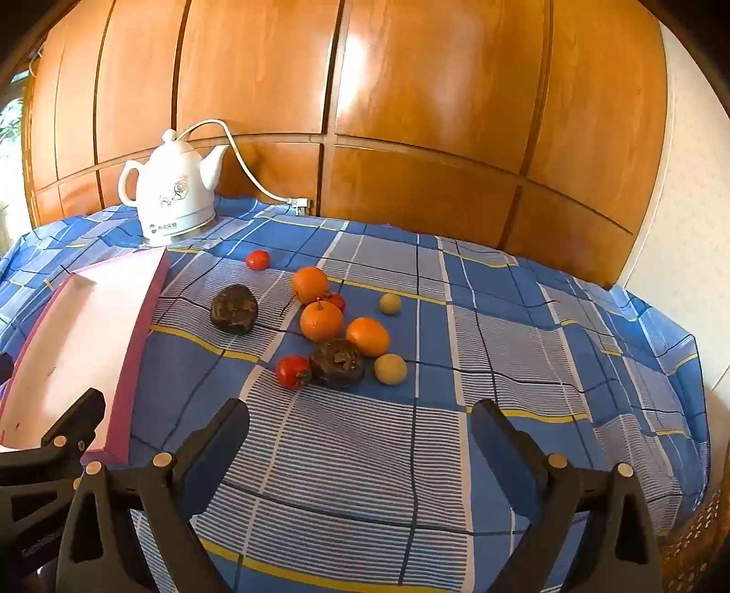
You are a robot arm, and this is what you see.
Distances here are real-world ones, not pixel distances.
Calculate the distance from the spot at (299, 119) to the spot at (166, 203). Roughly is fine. approximately 11 in
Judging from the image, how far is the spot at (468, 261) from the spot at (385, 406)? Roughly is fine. approximately 13 in
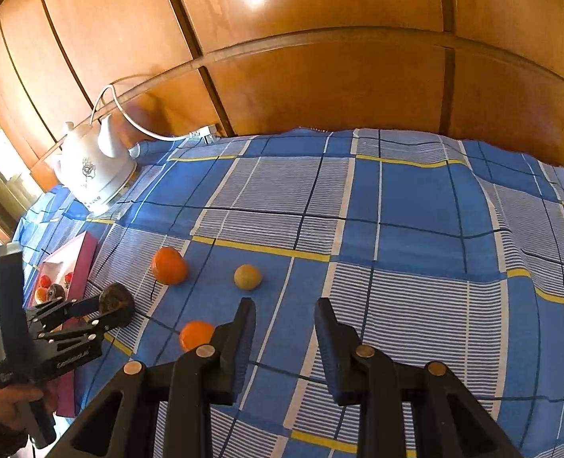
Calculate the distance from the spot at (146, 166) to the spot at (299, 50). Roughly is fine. approximately 15 in
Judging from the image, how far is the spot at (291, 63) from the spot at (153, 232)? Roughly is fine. approximately 12 in
